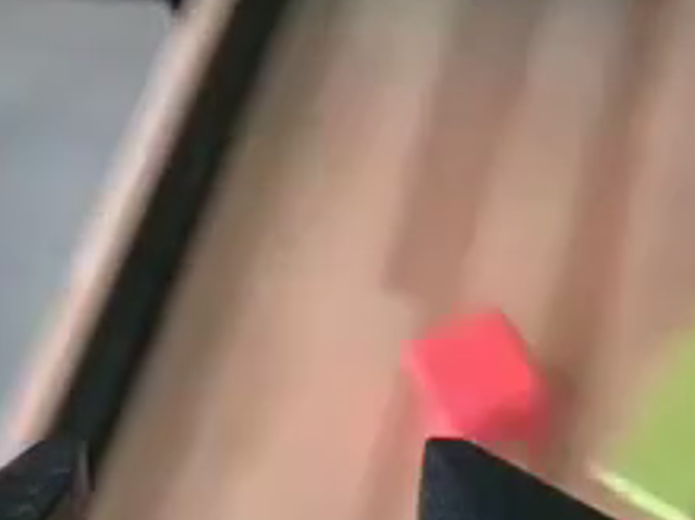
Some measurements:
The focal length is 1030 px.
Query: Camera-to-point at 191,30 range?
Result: 411 millimeters
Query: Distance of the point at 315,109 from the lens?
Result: 390 millimeters
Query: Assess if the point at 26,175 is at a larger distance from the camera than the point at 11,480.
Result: Yes
